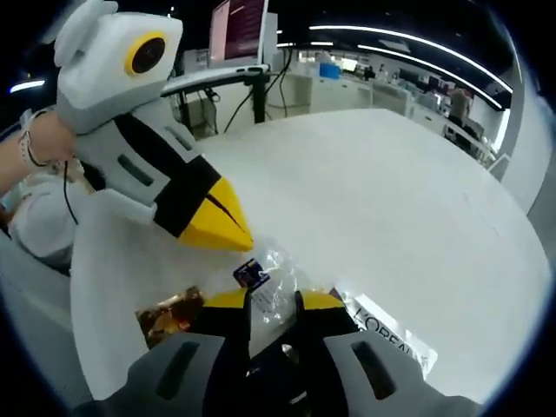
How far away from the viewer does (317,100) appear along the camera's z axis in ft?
7.672

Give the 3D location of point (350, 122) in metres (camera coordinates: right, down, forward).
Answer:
(0.207, -0.241, 0.434)

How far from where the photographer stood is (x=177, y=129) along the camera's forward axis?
0.110m

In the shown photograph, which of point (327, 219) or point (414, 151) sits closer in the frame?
point (327, 219)

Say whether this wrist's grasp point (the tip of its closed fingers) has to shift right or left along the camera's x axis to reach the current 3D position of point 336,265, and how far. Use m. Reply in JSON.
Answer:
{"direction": "right", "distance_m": 0.039}

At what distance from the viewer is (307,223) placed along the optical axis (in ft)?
0.568

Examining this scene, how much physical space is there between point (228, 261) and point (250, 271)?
2.1 cm

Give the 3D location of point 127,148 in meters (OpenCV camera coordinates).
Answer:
(-0.081, -0.034, 0.073)

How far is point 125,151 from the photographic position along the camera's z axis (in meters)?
0.072

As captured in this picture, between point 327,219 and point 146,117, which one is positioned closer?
point 146,117

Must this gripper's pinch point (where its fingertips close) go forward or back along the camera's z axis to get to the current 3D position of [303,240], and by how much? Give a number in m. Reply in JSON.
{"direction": "forward", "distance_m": 0.031}

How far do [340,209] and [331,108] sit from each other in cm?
255.3

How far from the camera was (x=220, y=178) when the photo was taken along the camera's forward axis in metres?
0.121

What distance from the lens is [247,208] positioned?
7.37 inches

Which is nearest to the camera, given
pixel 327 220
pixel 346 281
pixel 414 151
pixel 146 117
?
pixel 146 117

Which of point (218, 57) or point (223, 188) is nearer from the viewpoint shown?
point (223, 188)

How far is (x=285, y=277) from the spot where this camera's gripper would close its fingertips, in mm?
8

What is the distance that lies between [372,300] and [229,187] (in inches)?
5.40

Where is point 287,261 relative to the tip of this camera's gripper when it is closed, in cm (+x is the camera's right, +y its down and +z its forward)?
(-0.1, -1.4, 1.7)

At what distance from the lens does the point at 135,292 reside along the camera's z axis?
0.372 ft

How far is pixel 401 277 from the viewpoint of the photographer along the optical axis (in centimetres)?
12.6

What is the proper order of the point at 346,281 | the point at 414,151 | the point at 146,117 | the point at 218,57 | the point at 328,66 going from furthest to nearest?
the point at 328,66 → the point at 218,57 → the point at 414,151 → the point at 346,281 → the point at 146,117

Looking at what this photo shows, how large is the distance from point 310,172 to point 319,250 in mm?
121

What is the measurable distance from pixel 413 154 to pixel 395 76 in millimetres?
5025

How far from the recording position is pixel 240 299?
0.294 ft

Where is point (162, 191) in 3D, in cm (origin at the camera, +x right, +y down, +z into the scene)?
(-5.9, -1.0, 8.4)

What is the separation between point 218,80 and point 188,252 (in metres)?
0.296
